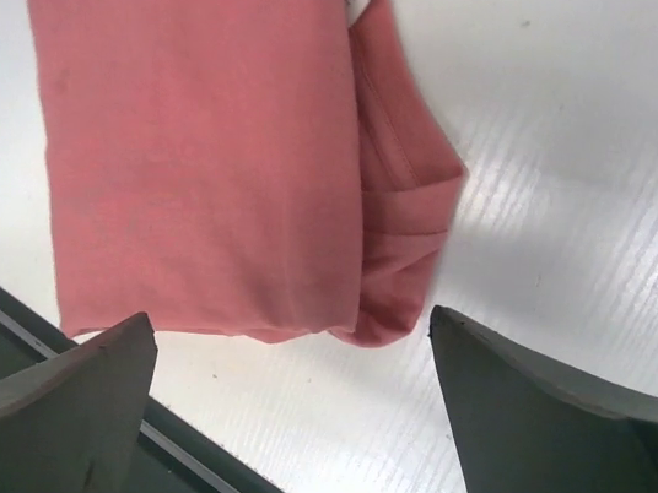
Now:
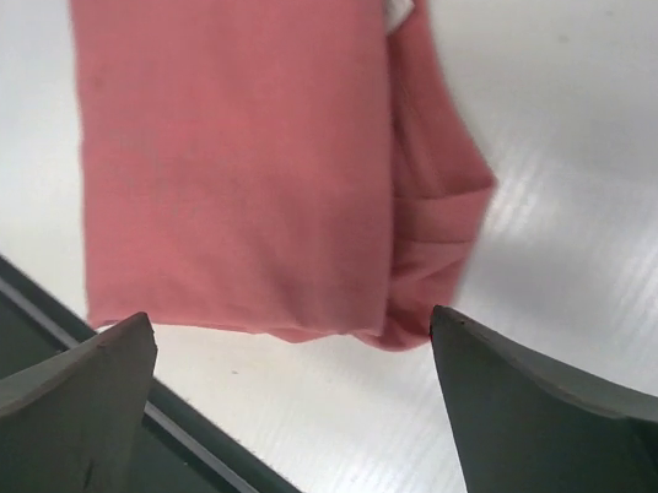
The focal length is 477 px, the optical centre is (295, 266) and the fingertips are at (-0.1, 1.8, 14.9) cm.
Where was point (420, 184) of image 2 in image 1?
[389, 176]
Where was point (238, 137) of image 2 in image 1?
[204, 137]
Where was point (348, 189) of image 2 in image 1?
[316, 185]
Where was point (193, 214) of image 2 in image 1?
[161, 216]
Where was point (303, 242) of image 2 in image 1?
[273, 240]
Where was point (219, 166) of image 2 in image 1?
[185, 166]
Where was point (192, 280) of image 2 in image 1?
[164, 284]
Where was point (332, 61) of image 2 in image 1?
[294, 55]
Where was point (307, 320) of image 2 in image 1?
[282, 320]
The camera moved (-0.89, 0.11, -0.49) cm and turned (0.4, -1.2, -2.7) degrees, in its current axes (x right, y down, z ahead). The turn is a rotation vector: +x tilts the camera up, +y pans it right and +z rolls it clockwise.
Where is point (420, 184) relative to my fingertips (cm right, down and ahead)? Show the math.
Same point in image 1: (389, 176)
Lens distortion: small
With the camera's turn undone = (389, 176) rotated by (-0.4, 1.2, 2.7) degrees = (403, 184)
Disparity in x = 403 - 420 = -17 px
Pixels from centre = 403 - 295 = 108 px
Depth = (focal length * move right - pixels from centre * move ahead) / disparity = (477 * (-0.89) - 108 * (-0.49)) / (-17) = (-424.53 - (-52.92)) / (-17) = -371.61 / (-17) = 21.9 cm
Right of the camera = (x - centre x) * depth / focal length = (420 - 295) * 21.9 / 477 = 5.7 cm
Down from the camera = (y - centre y) * depth / focal length = (184 - 266) * 21.9 / 477 = -3.8 cm
Offset = (right, down, depth) - fingertips = (5.7, -3.8, 21.9) - (-0.1, 1.8, 14.9) = (5.8, -5.6, 7.0) cm
Between the fingers? no
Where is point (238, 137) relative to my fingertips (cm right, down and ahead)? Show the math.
Same point in image 1: (204, 137)
Lens distortion: small, but the parallax is too slight for a reliable depth
Depth by eye ≈ 25.0 cm
Right of the camera = (x - centre x) * depth / focal length = (238 - 295) * 25.0 / 477 = -3.0 cm
Down from the camera = (y - centre y) * depth / focal length = (137 - 266) * 25.0 / 477 = -6.8 cm
Offset = (right, down, depth) - fingertips = (-3.0, -6.8, 25.0) - (-0.1, 1.8, 14.9) = (-2.9, -8.6, 10.1) cm
Between the fingers? no
